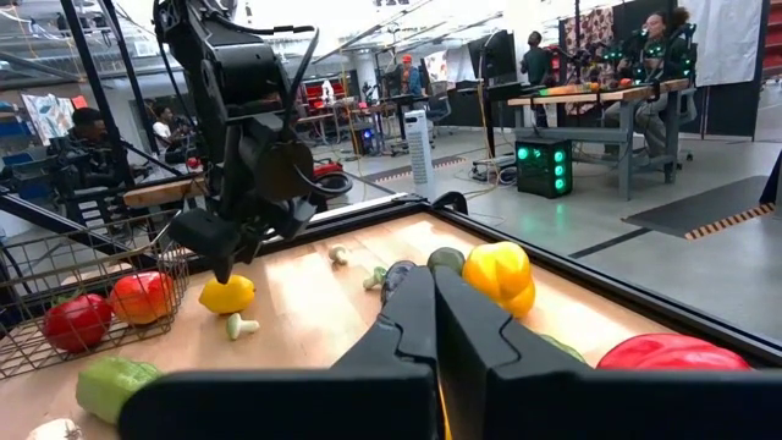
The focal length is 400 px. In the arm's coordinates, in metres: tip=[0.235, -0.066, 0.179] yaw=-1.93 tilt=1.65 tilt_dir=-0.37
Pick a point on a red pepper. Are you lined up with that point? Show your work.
Red pepper: at (657, 350)
Where the gripper would land if lowered straight down: below the picture
Error right in the picture ≈ 0.153 m
Error up in the picture ≈ 0.131 m
Picture right, in the arm's axes = (cos(yaw), sin(yaw)) = (cos(-1.93), sin(-1.93)) = (-0.352, -0.936)
Picture up, in the arm's axes = (-sin(yaw), cos(yaw)) = (0.936, -0.352)
Move = error right * picture right + error up * picture up = 0.153 * (-0.352, -0.936) + 0.131 * (0.936, -0.352) = (0.069, -0.189) m
New position = tip + move = (0.235, -0.066) + (0.069, -0.189) = (0.304, -0.255) m
Distance to move = sqrt(0.069^2 + (-0.189)^2) = 0.201 m
Lined up (within 0.02 m)? 0.201 >= 0.02, so no
